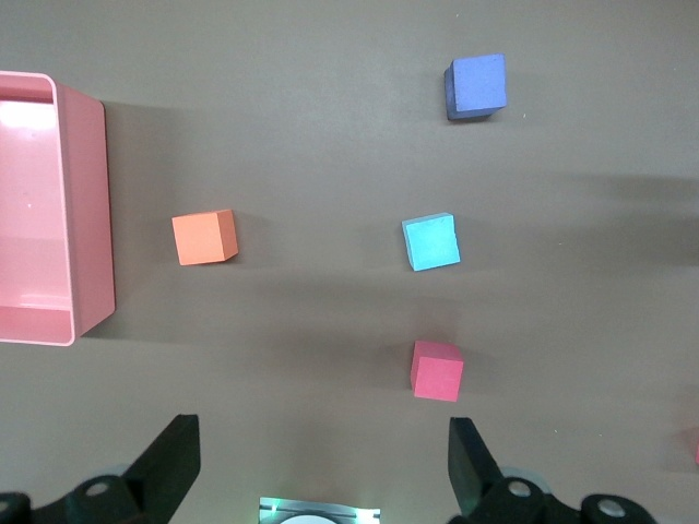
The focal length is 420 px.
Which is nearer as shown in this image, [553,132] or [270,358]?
[553,132]

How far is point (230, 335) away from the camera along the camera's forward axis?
625mm

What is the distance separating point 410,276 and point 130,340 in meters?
0.428

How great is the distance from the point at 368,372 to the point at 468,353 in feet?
0.487

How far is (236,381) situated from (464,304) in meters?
0.358

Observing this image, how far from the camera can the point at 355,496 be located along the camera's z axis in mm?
672

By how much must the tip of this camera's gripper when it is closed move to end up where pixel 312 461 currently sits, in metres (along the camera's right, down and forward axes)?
(-0.052, 0.243, 0.498)

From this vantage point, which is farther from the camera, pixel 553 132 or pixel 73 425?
pixel 73 425

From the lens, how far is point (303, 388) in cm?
63.8

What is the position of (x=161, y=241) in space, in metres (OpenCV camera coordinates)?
(-0.273, -0.036, 0.601)

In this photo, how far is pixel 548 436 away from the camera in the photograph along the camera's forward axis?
0.637 meters

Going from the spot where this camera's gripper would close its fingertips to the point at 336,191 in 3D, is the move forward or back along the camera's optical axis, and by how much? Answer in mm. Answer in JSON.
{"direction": "forward", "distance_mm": 412}

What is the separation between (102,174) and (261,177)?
214 mm

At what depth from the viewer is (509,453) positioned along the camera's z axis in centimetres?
64.6

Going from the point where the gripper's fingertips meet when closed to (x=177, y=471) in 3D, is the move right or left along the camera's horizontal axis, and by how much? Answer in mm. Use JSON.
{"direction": "left", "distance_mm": 44}

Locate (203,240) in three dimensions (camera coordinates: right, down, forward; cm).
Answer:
(-18.9, -3.3, 53.7)

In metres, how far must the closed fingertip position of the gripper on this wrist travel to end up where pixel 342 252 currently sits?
0.437

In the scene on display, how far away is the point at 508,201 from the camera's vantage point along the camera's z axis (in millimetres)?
570

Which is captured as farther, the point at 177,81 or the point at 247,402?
the point at 247,402

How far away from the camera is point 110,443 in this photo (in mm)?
671

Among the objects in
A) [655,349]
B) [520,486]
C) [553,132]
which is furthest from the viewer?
[655,349]

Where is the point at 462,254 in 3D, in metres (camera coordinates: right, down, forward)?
(0.152, -0.016, 0.587)

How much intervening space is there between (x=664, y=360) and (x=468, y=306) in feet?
0.977

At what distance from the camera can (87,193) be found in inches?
21.05

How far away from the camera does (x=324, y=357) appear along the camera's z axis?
0.626 meters

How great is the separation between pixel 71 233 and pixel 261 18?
1.169 feet

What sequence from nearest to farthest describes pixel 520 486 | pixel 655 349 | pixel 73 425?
pixel 520 486
pixel 655 349
pixel 73 425
